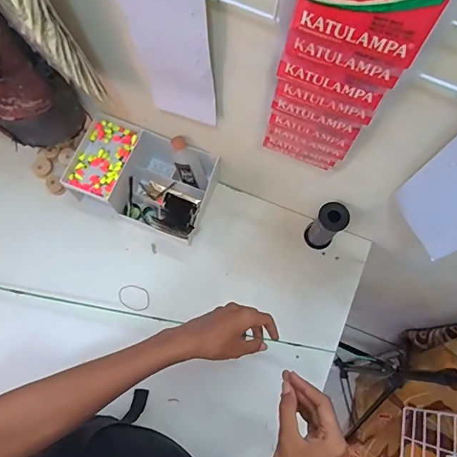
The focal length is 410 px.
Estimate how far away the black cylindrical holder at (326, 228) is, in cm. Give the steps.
Edges: (345, 205), (307, 244)
Real size ≈ 9.3 cm
Size in the image = √((345 − 307)² + (244 − 205)²) = 54 px
Depth = focal length × real size ÷ size in the image = 410 × 9.3 ÷ 54 = 70.6 cm
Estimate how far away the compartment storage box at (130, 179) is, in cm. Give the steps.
Edges: (74, 151), (207, 201)
Real size ≈ 25.4 cm
Size in the image = √((207 − 74)² + (201 − 151)²) = 142 px
Depth = focal length × real size ÷ size in the image = 410 × 25.4 ÷ 142 = 73.3 cm
